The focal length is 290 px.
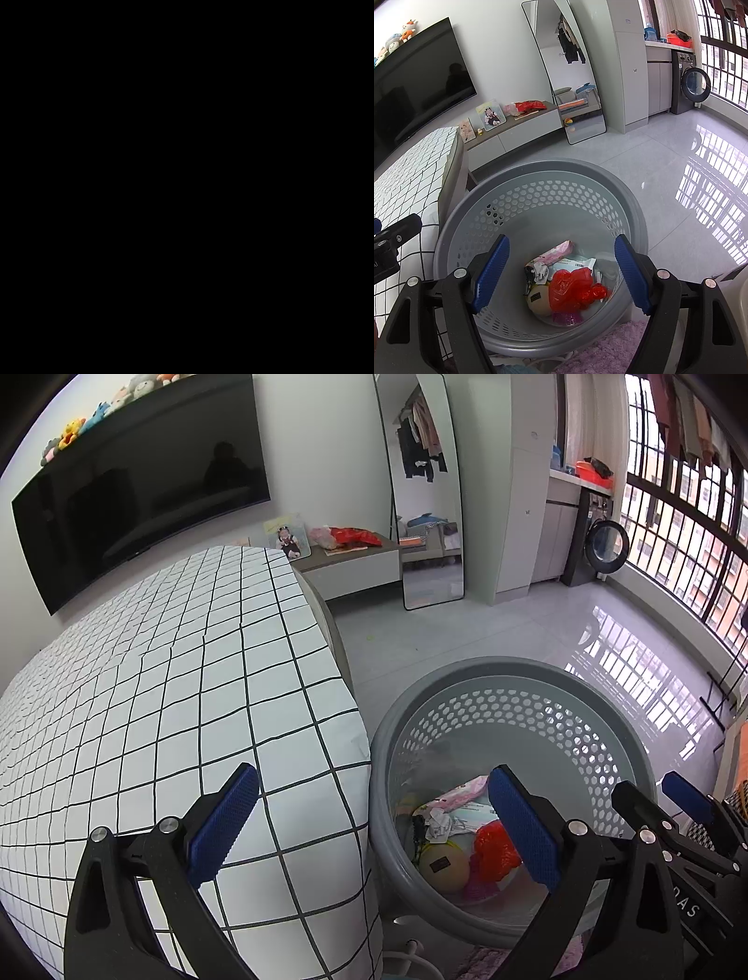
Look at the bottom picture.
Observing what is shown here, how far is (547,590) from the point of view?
68.56 inches

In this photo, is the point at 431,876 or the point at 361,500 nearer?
the point at 431,876

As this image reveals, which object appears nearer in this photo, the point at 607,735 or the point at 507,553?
the point at 607,735

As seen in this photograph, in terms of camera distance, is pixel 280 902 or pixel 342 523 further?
pixel 342 523

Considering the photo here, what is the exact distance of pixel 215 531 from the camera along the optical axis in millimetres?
1072

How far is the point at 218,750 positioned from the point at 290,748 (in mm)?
56

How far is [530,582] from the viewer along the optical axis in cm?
157.9

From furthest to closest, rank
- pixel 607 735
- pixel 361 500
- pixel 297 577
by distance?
pixel 361 500
pixel 297 577
pixel 607 735

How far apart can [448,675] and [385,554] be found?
1232mm

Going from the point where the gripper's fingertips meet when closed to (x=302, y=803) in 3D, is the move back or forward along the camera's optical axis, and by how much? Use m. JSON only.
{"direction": "forward", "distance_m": 0.023}

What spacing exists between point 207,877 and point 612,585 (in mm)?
3072

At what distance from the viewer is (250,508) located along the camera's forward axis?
42.56 inches

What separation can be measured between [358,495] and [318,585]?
539mm

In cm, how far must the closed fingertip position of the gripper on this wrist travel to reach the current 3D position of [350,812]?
4.5

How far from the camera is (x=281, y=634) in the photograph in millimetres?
268

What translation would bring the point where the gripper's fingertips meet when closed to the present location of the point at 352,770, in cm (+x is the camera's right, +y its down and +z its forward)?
(-1.3, 1.7, 3.9)

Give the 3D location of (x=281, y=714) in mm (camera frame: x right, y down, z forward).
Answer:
(-67, 21, 199)

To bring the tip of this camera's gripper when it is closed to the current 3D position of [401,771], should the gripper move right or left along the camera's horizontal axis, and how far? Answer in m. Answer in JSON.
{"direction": "right", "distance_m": 0.025}

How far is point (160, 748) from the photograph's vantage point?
0.600 ft

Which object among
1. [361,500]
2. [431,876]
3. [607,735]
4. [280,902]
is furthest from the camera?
[361,500]

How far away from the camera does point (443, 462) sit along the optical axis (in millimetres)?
1141

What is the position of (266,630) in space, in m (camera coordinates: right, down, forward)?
(-0.111, -0.057, 0.275)

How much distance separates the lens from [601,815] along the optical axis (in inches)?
7.99

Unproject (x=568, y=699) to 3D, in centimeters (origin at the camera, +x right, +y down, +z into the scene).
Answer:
(20.7, 1.4, 25.5)

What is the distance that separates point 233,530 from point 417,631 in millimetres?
1068

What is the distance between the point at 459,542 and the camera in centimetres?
146.6

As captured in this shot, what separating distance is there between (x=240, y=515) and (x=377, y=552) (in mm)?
701
